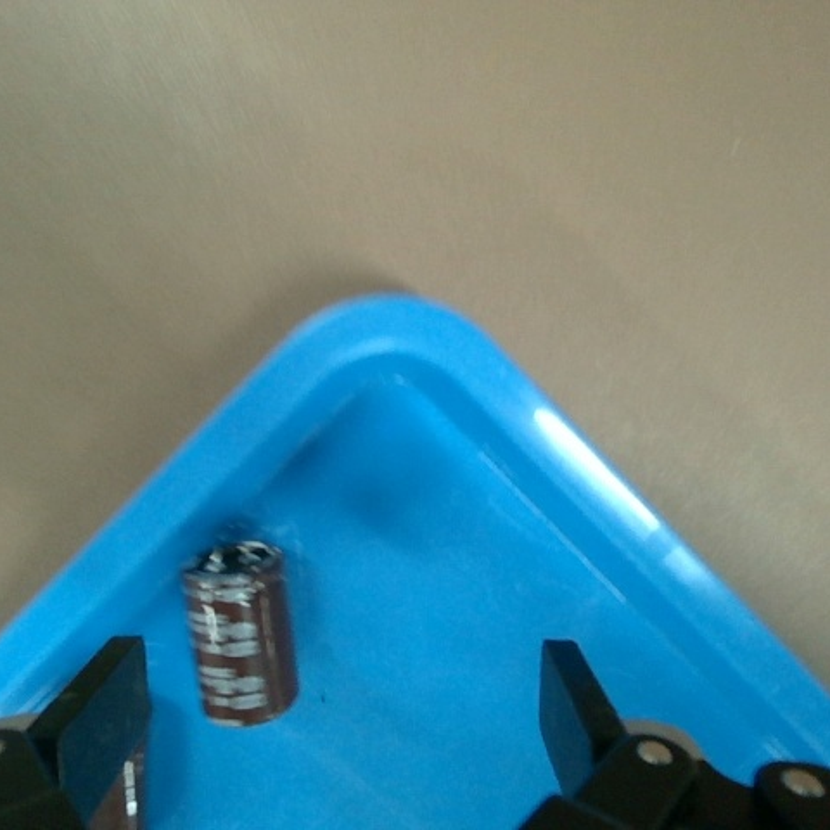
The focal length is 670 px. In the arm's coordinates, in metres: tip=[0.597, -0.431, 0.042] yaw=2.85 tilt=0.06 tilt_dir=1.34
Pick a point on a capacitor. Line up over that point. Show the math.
Capacitor: pixel (239, 626)
Going straight down, the gripper lands at: (352, 597)
Gap right in the picture ≈ -0.028 m
Gap up in the picture ≈ 0.007 m (measured in the arm's xy plane; from this camera angle, the point appears below the landing spot)
Picture right, in the arm's axes = (cos(yaw), sin(yaw)) = (cos(2.85), sin(2.85)) = (-0.958, 0.287)
Picture up, in the arm's axes = (-sin(yaw), cos(yaw)) = (-0.287, -0.958)
Move = gap right * picture right + gap up * picture up = -0.028 * (-0.958, 0.287) + 0.007 * (-0.287, -0.958) = (0.025, -0.015) m
Target = tip + move = (0.597, -0.431) + (0.025, -0.015) = (0.622, -0.446) m
Length of the move = sqrt(0.025^2 + (-0.015)^2) = 0.029 m
Lined up before moving (within 0.02 m)? 0.029 >= 0.02, so no
